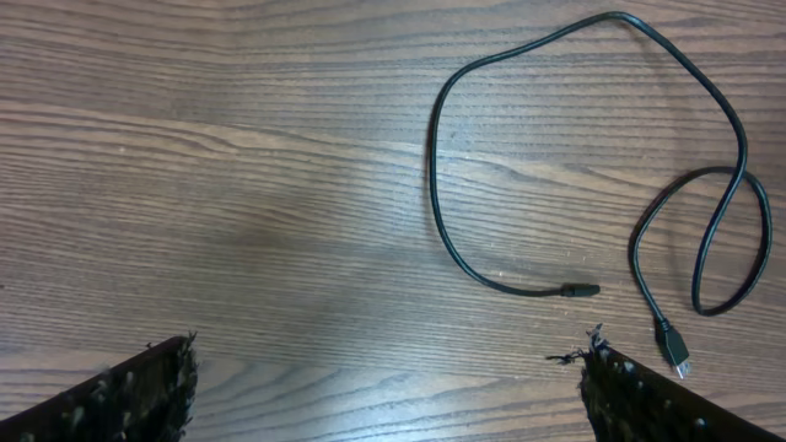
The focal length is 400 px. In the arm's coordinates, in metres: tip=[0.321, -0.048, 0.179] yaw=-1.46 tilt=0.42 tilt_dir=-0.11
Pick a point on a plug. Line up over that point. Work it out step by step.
Plug: pixel (672, 345)
Going straight down, the gripper lands at: (366, 257)
Offset right in the image ≈ 0.234 m
Offset up in the image ≈ -0.068 m
Image right, in the arm's axes = (cos(yaw), sin(yaw)) = (cos(-1.46), sin(-1.46)) = (0.111, -0.994)
Image up, in the arm's axes = (-sin(yaw), cos(yaw)) = (0.994, 0.111)
Move = offset right × image right + offset up × image up = 0.234 × (0.111, -0.994) + (-0.068) × (0.994, 0.111) = (-0.042, -0.240) m
Target = tip + move = (0.321, -0.048) + (-0.042, -0.240) = (0.279, -0.288) m
Distance to move = √((-0.042)² + (-0.240)²) = 0.244 m
Lined up before moving (within 0.02 m)? 0.244 ≥ 0.02, so no
